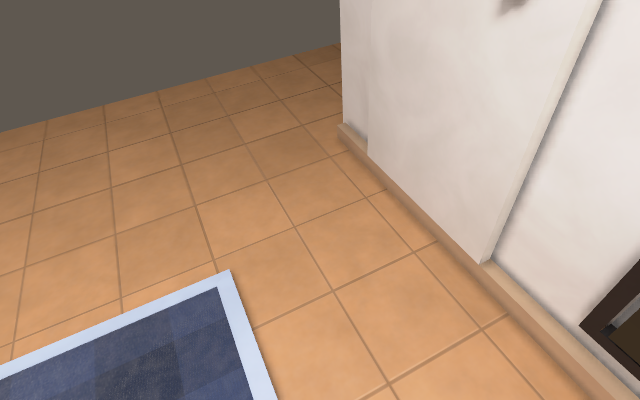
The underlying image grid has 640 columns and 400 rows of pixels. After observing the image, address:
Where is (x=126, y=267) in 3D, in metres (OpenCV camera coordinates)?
(-0.877, 0.306, 1.613)

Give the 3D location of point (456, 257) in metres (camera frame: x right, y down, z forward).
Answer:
(0.579, 0.244, 1.509)

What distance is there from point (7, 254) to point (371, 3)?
2.064 meters

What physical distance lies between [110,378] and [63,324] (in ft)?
1.216

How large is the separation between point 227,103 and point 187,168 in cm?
75.7

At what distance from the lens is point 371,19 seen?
4.757ft

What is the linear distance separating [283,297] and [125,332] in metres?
0.614

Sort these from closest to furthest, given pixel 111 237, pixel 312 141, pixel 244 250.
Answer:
pixel 244 250 < pixel 111 237 < pixel 312 141

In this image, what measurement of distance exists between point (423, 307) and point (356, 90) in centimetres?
116.9

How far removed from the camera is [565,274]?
112.0 centimetres

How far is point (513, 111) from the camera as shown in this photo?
0.996 metres

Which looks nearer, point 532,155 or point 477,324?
point 532,155

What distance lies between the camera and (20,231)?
1827 millimetres

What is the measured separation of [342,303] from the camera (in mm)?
1410

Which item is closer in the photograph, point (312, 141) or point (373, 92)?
point (373, 92)

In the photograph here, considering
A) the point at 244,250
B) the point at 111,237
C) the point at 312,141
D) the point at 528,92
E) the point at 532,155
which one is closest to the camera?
the point at 528,92

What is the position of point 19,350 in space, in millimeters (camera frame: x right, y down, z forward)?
(-1151, 576, 1364)

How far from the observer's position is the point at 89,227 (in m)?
1.813

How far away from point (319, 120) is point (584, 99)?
166.6 cm

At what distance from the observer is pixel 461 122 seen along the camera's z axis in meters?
1.195

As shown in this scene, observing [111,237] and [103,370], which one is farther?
[111,237]

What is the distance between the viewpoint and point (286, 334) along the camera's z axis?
52.55 inches

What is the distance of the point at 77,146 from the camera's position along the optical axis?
2.364 metres
